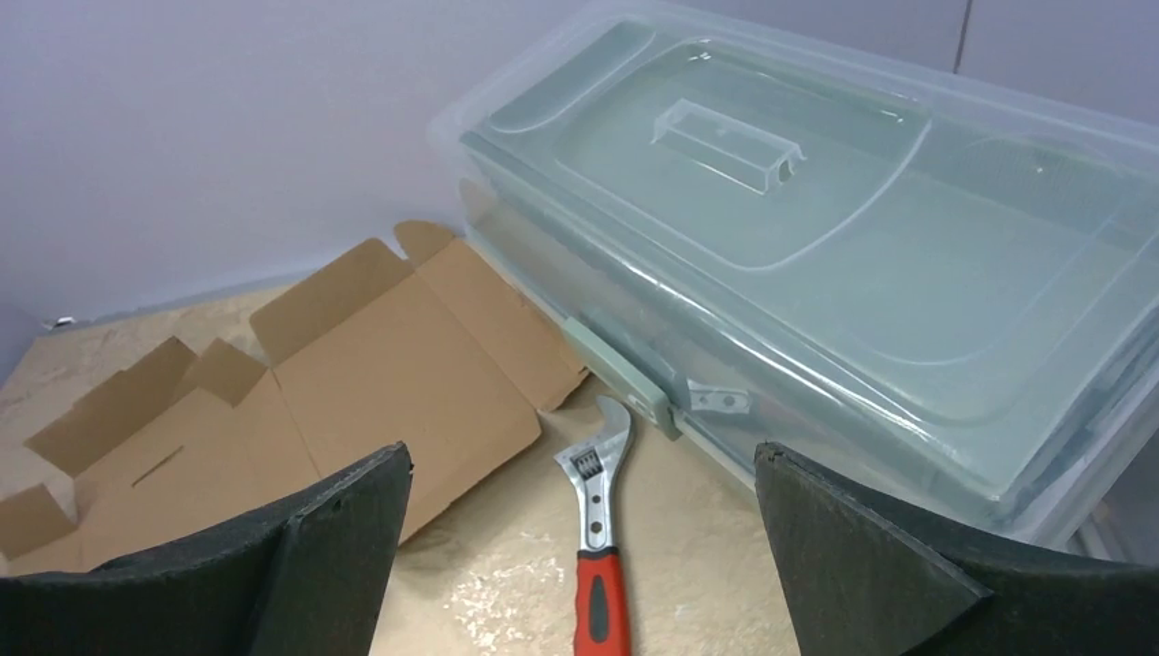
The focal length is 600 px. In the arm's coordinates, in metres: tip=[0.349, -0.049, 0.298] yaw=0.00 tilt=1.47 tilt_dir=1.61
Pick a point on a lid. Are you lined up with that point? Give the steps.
Lid: at (900, 212)
Where the gripper would land if it went straight down: (650, 534)
Error right in the picture ≈ 0.116 m
Error up in the picture ≈ 0.123 m
Picture right, in the arm's axes = (cos(yaw), sin(yaw)) = (cos(0.00), sin(0.00)) = (1.000, 0.000)
Picture up, in the arm's axes = (-sin(yaw), cos(yaw)) = (0.000, 1.000)
Move = error right × picture right + error up × picture up = 0.116 × (1.000, 0.000) + 0.123 × (0.000, 1.000) = (0.116, 0.123) m
New position = tip + move = (0.349, -0.049) + (0.116, 0.123) = (0.465, 0.074) m
Distance to move = √(0.116² + 0.123²) = 0.169 m
Lined up (within 0.02 m)? 0.169 ≥ 0.02, so no
